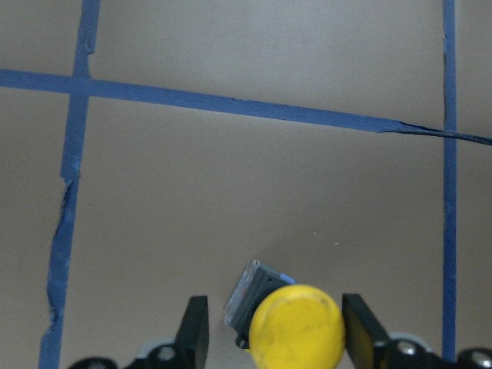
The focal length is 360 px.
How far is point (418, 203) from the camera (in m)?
0.236
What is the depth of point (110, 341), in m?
0.191
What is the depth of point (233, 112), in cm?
21.6
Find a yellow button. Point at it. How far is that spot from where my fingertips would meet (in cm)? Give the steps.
Where the fingertips would meet: at (273, 313), depth ≈ 16.0 cm
Yellow button: at (296, 330), depth ≈ 13.5 cm
Ahead = object depth - fingertip depth = 13.5 - 16.0 = -2.5 cm
Right of the fingertips ≈ 0.7 cm
Down from the fingertips ≈ -0.3 cm
Total distance = √(ahead² + right² + down²) = √((-2.5)² + 0.7² + (-0.3)²) = 2.6 cm
